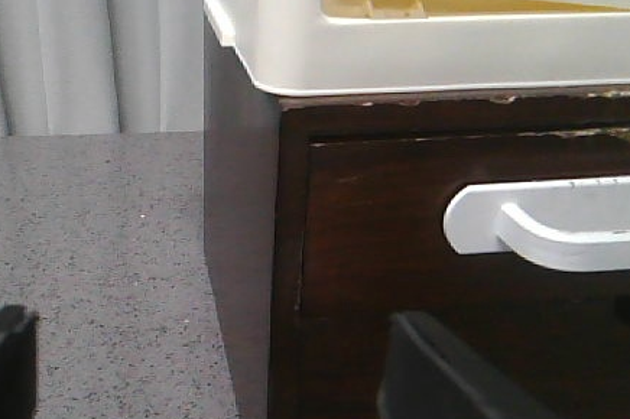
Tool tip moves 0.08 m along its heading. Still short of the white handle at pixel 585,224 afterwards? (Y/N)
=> Y
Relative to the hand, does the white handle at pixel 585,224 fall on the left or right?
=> right
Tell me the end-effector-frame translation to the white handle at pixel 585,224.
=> 0.149 m right / 0.053 m down / 0.156 m forward
